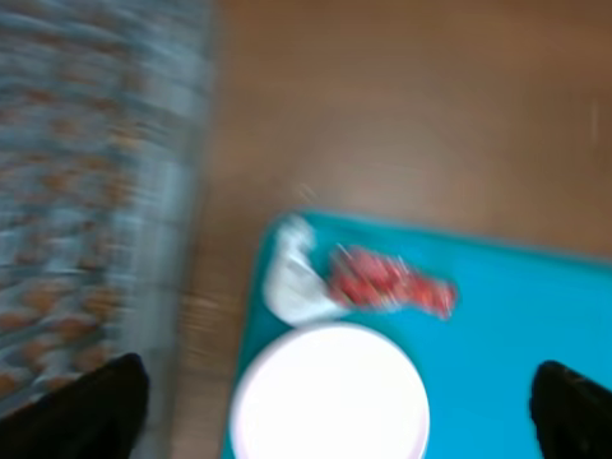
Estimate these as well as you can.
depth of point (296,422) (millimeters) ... 404
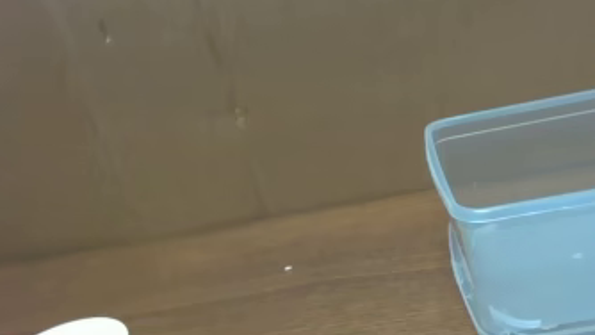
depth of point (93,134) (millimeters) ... 649
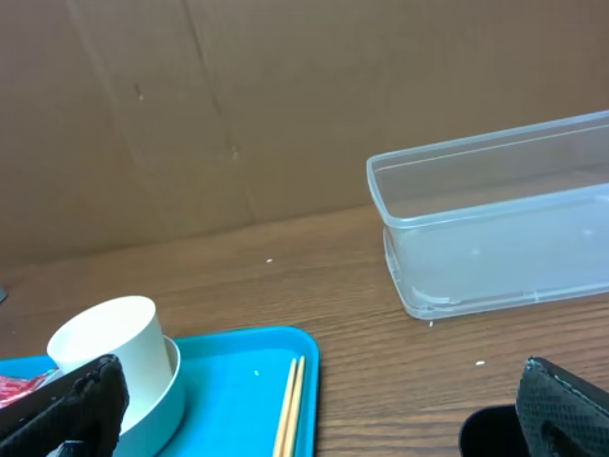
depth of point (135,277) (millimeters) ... 588
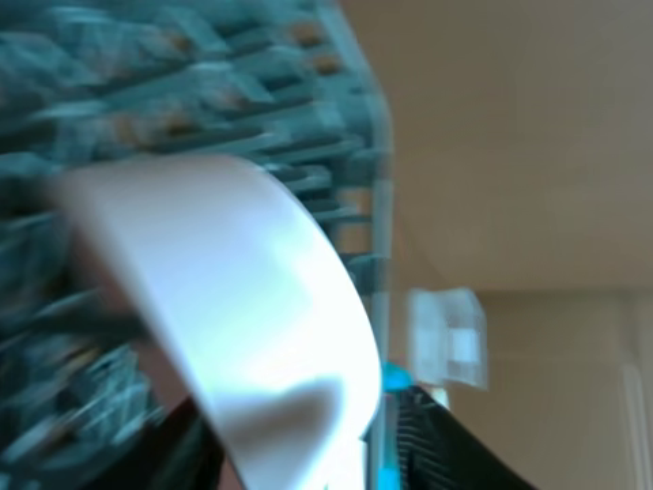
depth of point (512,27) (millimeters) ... 412
